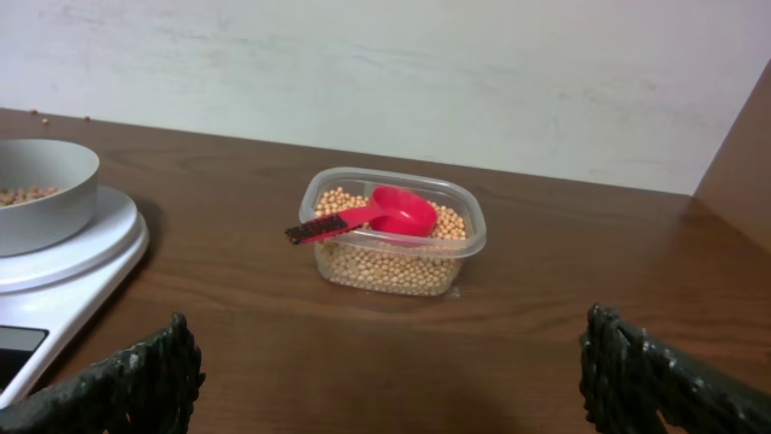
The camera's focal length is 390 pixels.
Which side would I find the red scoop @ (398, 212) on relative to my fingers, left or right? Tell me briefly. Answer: From what I can see, right.
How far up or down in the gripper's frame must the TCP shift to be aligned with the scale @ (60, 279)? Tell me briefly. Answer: Shift 8.6 cm down.
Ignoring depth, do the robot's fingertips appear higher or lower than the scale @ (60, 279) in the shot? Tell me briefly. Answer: In the shot, the robot's fingertips appear lower than the scale @ (60, 279).
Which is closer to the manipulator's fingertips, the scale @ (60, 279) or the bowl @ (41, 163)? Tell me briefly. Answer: Should be the scale.
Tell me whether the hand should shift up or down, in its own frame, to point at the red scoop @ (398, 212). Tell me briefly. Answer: It's down.
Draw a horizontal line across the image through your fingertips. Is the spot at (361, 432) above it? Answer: No.
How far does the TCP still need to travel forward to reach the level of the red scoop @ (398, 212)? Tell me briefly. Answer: Close to 25.0 cm.
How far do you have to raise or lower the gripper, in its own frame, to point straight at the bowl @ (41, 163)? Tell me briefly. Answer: The gripper should go 2.5 cm down.
